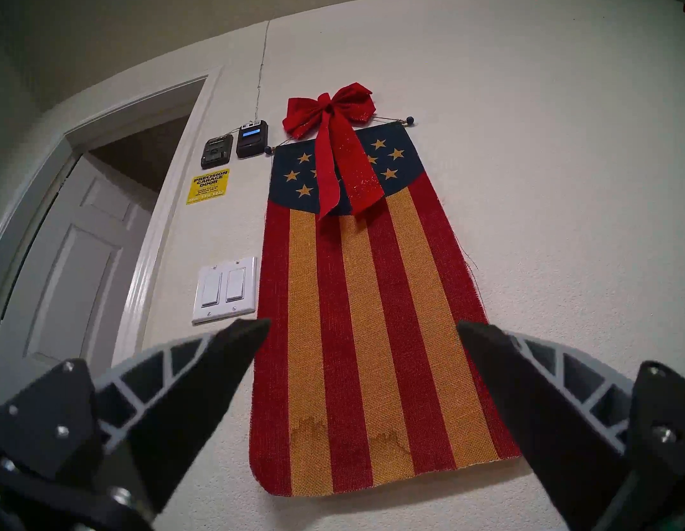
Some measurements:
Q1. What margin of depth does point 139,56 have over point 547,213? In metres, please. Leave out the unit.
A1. 1.041

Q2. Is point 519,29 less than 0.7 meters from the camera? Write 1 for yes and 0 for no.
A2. 0

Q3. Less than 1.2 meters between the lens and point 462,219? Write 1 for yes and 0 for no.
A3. 1

